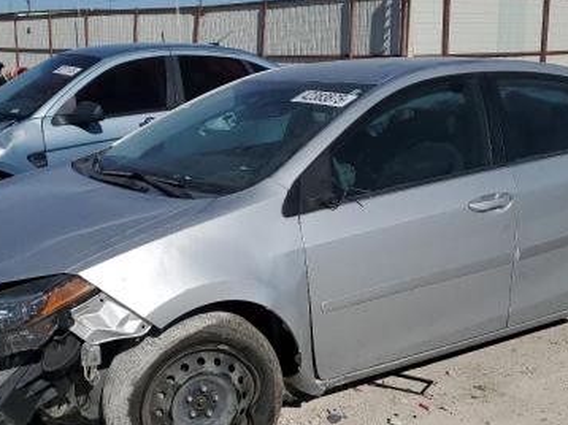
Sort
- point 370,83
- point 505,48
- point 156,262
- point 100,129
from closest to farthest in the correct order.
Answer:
1. point 156,262
2. point 370,83
3. point 100,129
4. point 505,48

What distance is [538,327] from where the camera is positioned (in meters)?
5.05

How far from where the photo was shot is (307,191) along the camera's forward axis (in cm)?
365

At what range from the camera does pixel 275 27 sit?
20436mm

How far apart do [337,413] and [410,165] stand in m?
1.22

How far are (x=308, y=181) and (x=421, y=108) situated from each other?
0.79 m

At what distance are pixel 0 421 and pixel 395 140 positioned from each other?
6.78 feet

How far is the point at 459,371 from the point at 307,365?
4.10 ft

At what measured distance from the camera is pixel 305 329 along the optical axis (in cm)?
363

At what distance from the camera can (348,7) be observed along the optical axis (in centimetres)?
1860

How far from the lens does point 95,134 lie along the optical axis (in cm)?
678

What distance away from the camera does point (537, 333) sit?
518 cm

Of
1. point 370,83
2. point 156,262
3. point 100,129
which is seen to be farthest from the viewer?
point 100,129

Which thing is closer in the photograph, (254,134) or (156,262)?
(156,262)

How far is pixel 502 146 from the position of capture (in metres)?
4.28

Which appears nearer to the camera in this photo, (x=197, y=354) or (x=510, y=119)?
(x=197, y=354)

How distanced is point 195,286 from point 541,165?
1.97 m

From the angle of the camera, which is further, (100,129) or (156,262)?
(100,129)

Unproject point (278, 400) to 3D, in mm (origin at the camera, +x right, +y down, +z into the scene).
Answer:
(-23, 790, 3642)

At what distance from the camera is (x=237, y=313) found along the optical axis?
360cm

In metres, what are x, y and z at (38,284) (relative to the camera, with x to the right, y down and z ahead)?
(-0.92, 0.27, 3.28)

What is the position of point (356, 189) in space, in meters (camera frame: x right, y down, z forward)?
(0.31, -0.10, 3.81)

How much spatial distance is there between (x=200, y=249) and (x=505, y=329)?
1.75 m
